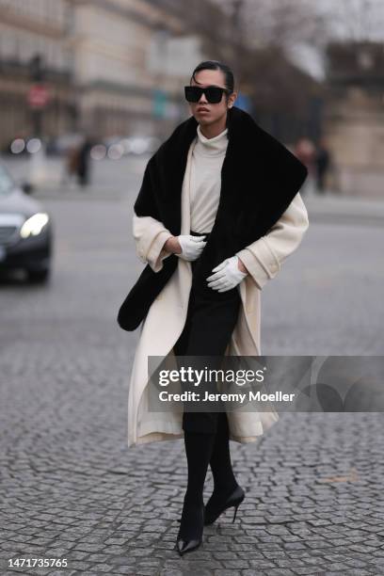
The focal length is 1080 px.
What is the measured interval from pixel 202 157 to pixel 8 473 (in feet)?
6.29

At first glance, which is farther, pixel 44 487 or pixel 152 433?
pixel 44 487

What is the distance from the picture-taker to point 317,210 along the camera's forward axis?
26.6 m

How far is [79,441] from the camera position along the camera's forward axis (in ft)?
18.6

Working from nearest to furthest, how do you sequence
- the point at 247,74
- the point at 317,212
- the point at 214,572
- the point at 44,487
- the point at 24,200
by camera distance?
the point at 214,572
the point at 44,487
the point at 24,200
the point at 317,212
the point at 247,74

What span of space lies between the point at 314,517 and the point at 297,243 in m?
1.17

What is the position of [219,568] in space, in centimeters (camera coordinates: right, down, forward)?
(10, 99, 382)

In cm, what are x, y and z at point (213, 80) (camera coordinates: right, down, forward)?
(8, -75, 393)

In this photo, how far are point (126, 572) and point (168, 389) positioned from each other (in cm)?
69

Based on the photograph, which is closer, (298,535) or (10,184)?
(298,535)

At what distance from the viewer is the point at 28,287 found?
1203 cm

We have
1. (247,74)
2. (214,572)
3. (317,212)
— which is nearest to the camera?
(214,572)

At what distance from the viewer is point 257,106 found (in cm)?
7400

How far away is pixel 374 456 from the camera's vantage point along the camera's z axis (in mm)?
5340

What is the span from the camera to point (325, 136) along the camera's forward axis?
1380 inches

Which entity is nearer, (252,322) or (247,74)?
(252,322)

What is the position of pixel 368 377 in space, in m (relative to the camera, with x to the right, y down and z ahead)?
(1.17, 0.60, 7.21)

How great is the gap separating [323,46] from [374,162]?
3.89 meters

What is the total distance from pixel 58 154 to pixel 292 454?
5874cm

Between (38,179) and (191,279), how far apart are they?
34.4 m

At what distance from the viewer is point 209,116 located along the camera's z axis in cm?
393

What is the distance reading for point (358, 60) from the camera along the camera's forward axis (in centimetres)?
2897

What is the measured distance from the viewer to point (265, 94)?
7100cm
